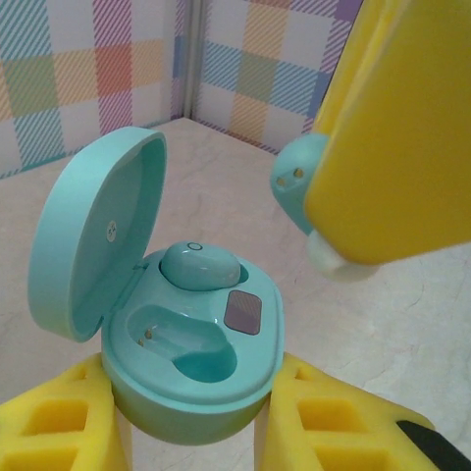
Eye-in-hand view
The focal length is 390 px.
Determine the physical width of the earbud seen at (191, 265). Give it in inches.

0.5 inches

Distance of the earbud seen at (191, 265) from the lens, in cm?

9.6 centimetres

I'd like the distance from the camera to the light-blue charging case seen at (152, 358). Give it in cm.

7.4 centimetres

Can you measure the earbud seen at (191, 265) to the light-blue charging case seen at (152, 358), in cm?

2.9 centimetres

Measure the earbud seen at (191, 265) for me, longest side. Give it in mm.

21 millimetres

